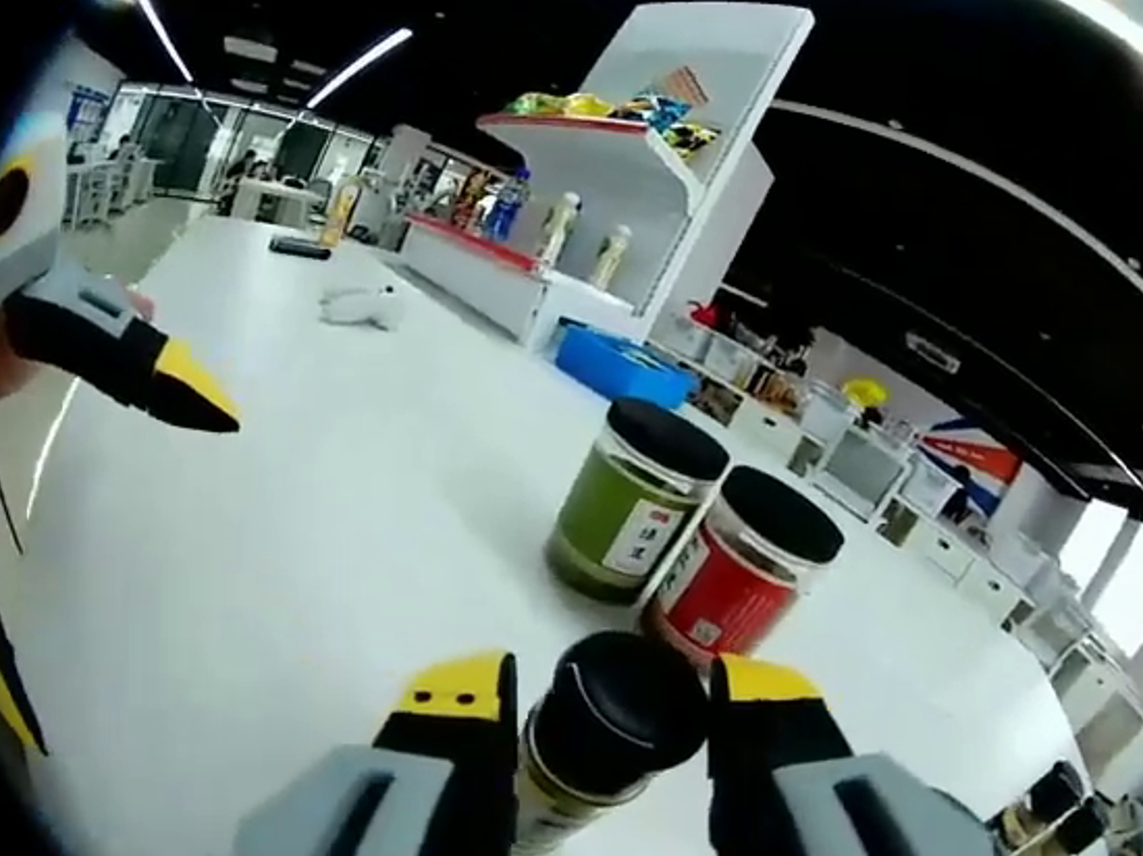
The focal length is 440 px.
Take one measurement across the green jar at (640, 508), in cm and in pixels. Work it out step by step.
Physical span ≈ 7.6 cm
Edges: (576, 478), (683, 529)
Span in pixels = √((683 − 576)² + (529 − 478)²) = 119 px
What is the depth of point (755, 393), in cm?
254.1
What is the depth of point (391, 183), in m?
4.21
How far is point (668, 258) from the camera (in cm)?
103.5
